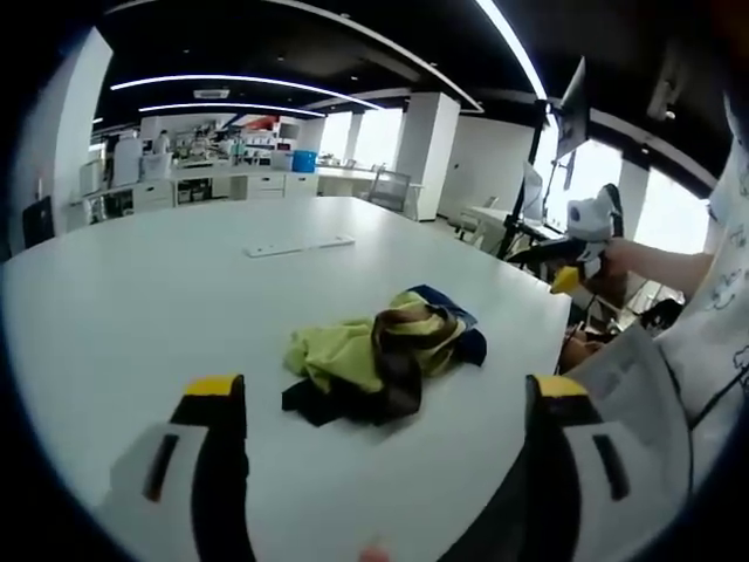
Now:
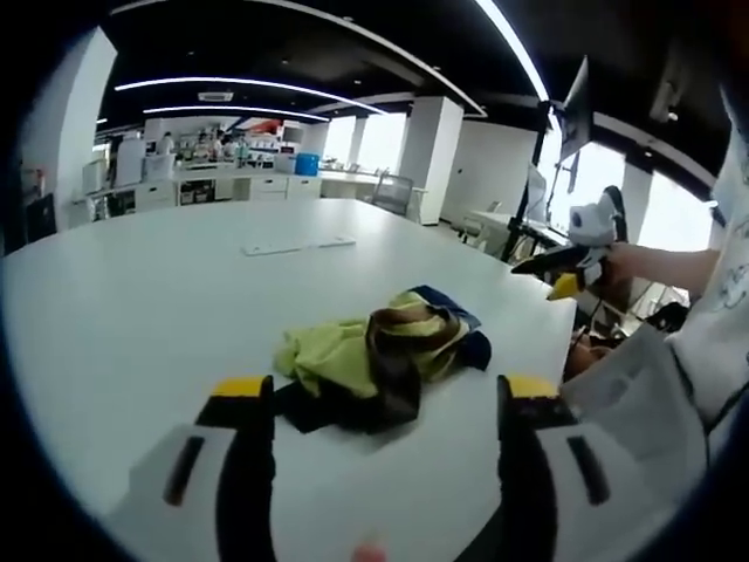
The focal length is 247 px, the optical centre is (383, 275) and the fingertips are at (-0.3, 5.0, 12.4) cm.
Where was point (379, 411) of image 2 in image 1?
[384, 406]
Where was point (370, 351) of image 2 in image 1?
[375, 350]
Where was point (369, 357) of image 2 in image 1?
[374, 355]
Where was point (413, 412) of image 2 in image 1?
[415, 406]
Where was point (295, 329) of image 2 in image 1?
[302, 329]
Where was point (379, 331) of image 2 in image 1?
[384, 331]
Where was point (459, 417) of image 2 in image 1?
[457, 410]
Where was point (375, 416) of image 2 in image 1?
[380, 410]
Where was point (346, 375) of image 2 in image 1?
[354, 372]
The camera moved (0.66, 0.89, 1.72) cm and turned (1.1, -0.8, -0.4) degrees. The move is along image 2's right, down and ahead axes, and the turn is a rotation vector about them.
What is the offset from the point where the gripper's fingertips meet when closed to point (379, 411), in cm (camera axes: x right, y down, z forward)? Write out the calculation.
Match in image 1: (384, 406)
Lens distortion: too large to triangulate
Estimated depth ≈ 19.2 cm
Right of the camera ≈ -0.4 cm
Down from the camera ≈ 11.9 cm
Offset = (right, down, depth) − fingertips = (-0.4, 11.9, 19.2) − (-0.3, 5.0, 12.4) = (-0.1, 6.9, 6.8) cm
Would the fingertips close on that exact spot? no
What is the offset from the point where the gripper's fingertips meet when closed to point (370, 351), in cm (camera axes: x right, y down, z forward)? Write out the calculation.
Match in image 1: (375, 350)
Lens distortion: small
Corrected for the turn = (375, 350) rotated by (-1.1, 0.8, 0.4) degrees = (378, 355)
Disparity in x = 378 − 370 = 8 px, too small to triangulate
Estimated depth ≈ 21.2 cm
Right of the camera ≈ -1.2 cm
Down from the camera ≈ 6.8 cm
Offset = (right, down, depth) − fingertips = (-1.2, 6.8, 21.2) − (-0.3, 5.0, 12.4) = (-0.9, 1.8, 8.8) cm
Would the fingertips close on that exact spot? no
